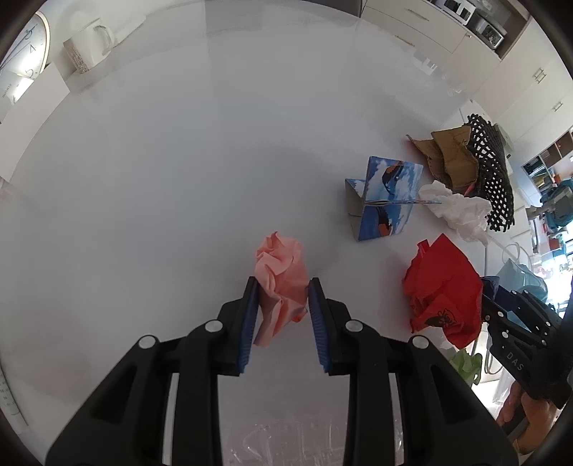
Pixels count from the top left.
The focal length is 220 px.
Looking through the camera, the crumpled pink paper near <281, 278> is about 110 millimetres away.
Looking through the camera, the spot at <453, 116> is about 252 millimetres away.
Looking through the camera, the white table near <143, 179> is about 152 millimetres away.
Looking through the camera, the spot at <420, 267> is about 122 millimetres away.
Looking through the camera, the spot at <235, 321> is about 80 millimetres away.
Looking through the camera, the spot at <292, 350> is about 131 millimetres away.
